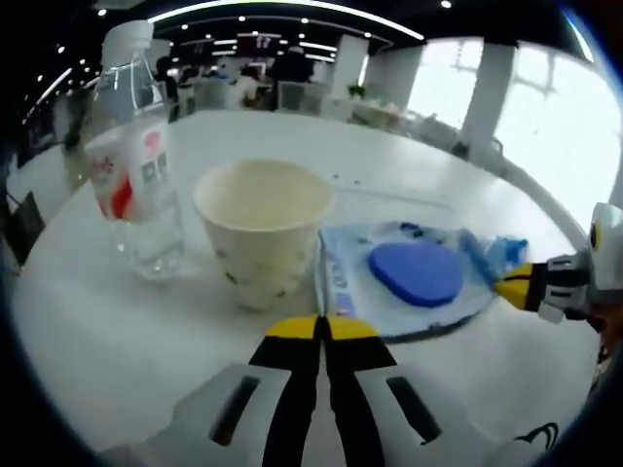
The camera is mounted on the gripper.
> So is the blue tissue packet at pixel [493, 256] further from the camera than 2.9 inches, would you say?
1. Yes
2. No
1. Yes
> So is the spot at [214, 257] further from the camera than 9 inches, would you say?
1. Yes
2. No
2. No
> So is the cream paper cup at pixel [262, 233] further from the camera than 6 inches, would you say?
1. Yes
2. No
2. No
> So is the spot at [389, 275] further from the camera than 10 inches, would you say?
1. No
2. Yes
1. No
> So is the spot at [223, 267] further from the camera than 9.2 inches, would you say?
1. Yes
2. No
2. No
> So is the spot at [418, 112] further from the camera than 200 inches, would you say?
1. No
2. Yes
1. No
